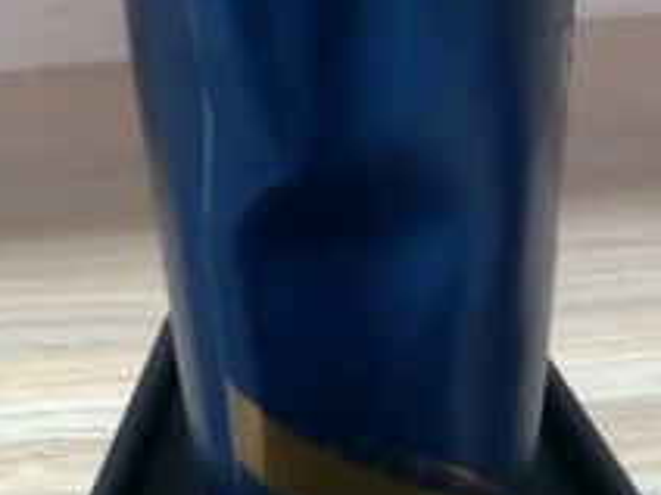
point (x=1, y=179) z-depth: 35.0 centimeters
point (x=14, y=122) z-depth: 38.4 centimeters
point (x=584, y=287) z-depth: 27.2 centimeters
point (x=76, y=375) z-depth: 25.6 centimeters
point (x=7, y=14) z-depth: 41.6 centimeters
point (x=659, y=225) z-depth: 29.5 centimeters
